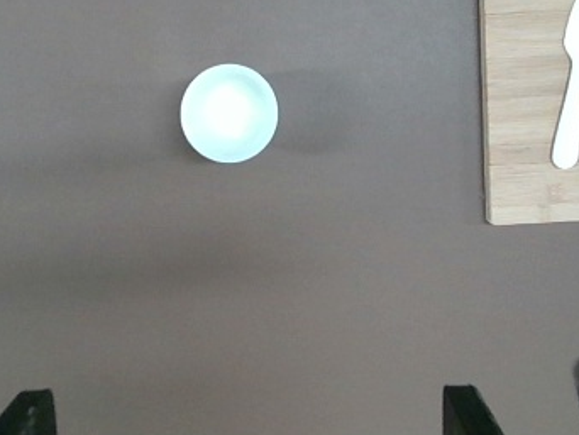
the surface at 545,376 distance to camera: 629 mm
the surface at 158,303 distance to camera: 621 mm
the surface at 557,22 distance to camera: 549 mm
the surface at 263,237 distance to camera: 607 mm
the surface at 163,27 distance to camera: 570 mm
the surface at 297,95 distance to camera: 580 mm
